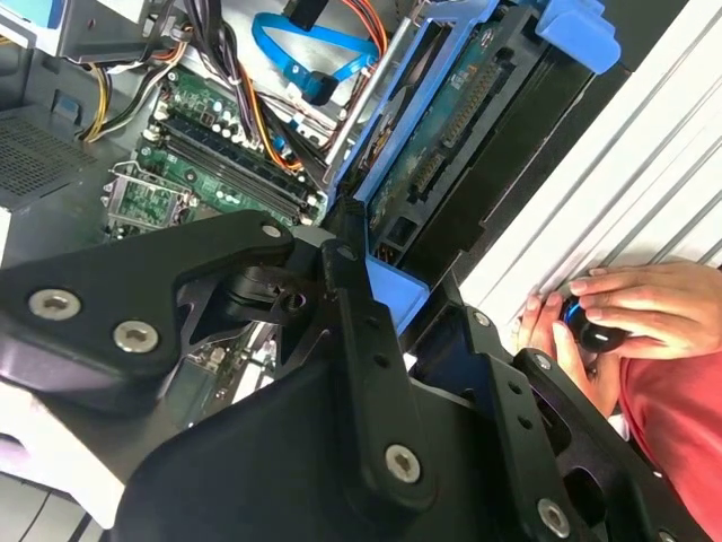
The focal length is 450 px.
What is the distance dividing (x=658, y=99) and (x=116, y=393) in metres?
0.452

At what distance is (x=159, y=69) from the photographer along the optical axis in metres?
0.356

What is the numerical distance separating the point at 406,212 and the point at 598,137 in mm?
343

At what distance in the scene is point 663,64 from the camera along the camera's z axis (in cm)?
36.0

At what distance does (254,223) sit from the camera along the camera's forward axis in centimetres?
10.8

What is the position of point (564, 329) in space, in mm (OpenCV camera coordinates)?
(190, 56, 412)

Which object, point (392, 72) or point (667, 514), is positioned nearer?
point (667, 514)

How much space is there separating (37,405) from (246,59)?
0.374 meters

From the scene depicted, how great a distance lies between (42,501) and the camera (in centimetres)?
126.6

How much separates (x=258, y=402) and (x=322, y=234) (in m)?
0.063

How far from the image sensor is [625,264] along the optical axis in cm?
44.5

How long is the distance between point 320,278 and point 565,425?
0.066 meters

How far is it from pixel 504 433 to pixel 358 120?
0.208 m

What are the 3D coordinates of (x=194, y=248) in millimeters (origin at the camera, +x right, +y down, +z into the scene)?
(-33, -4, 89)

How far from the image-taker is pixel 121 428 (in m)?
0.064

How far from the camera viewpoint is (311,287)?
0.357 ft

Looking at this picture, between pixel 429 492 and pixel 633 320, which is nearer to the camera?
pixel 429 492

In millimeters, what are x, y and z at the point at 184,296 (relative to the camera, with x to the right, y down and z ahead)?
(-35, 5, 89)

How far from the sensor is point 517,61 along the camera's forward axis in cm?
10.6

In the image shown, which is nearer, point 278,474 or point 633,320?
point 278,474

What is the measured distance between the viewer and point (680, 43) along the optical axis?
353mm

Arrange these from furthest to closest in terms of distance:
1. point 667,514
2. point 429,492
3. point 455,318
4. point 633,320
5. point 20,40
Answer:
1. point 633,320
2. point 20,40
3. point 455,318
4. point 667,514
5. point 429,492

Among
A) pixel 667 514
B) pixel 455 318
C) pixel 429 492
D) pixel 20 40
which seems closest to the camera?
pixel 429 492
